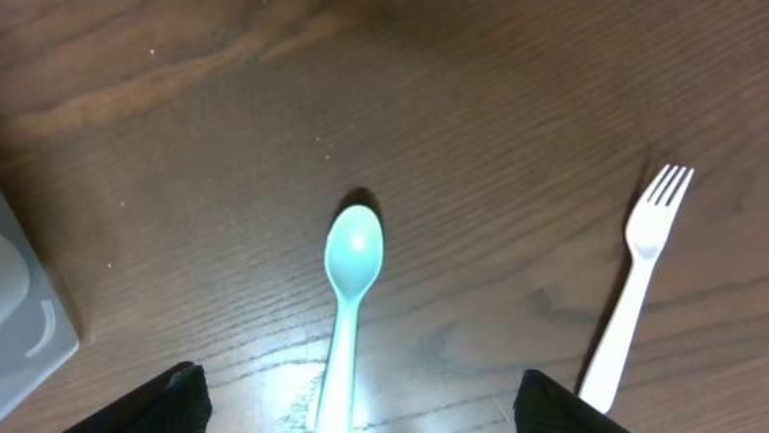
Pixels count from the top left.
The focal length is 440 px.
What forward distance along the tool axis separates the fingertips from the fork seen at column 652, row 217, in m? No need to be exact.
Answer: 0.16
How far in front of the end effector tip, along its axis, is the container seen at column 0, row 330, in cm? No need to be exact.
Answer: 10
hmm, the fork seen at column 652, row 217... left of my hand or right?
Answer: right
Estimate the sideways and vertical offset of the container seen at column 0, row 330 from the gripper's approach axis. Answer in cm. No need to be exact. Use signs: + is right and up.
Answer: -18, -6
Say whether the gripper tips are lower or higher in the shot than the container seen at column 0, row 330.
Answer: lower
